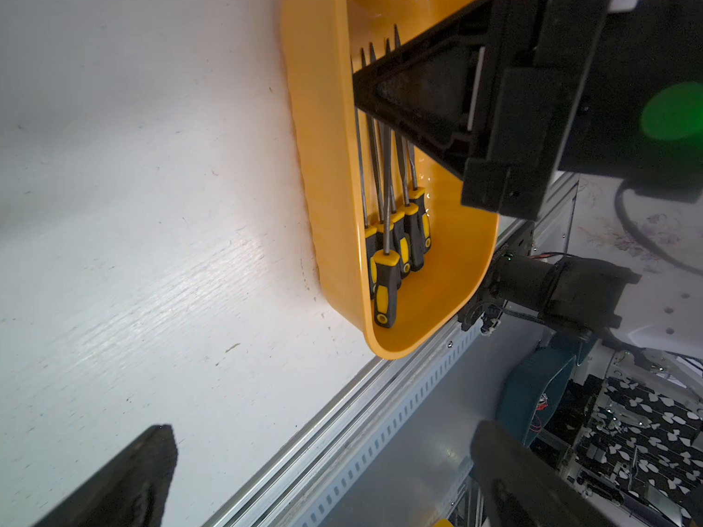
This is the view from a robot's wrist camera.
Prompt: Q: in the gripper's own frame, how should the end effector translate to align with the shallow yellow plastic storage box at (332,17)? A rough figure will do.
Response: right: 0 centimetres, up: 11 centimetres

Prompt: The shallow yellow plastic storage box at (332,17) — depth? A rough figure will do.
Response: 13 centimetres

